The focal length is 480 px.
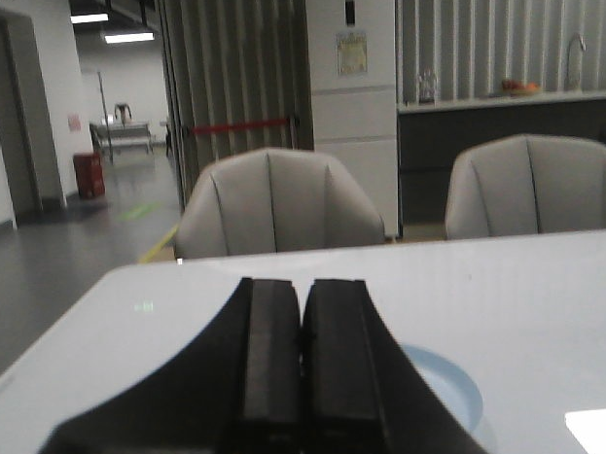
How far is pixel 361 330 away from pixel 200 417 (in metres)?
0.04

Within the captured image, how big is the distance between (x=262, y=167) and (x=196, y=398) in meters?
1.13

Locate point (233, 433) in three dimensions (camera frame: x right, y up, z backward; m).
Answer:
(-0.010, -0.031, -0.073)

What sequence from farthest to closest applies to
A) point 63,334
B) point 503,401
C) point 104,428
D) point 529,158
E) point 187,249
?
point 529,158 → point 187,249 → point 63,334 → point 503,401 → point 104,428

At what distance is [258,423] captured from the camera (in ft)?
0.24

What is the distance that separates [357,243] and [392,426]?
3.439ft

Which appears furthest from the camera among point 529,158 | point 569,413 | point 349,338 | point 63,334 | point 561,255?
point 529,158

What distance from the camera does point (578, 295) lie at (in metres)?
0.66

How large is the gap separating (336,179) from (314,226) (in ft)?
0.41

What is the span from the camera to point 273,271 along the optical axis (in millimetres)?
834

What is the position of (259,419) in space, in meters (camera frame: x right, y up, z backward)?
(-0.007, -0.029, -0.074)

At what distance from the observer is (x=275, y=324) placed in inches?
3.89

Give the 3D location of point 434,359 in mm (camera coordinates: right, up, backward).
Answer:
(137, -137, -506)

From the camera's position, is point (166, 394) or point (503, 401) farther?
point (503, 401)

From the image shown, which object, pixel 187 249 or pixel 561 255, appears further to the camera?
pixel 187 249

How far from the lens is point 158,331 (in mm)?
644

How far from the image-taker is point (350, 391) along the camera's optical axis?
3.09 inches

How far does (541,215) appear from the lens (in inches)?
42.90

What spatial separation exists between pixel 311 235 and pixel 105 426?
3.612ft

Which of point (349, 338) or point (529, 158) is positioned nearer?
point (349, 338)

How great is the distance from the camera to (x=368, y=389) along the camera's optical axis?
7.9 centimetres

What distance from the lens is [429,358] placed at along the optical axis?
510mm
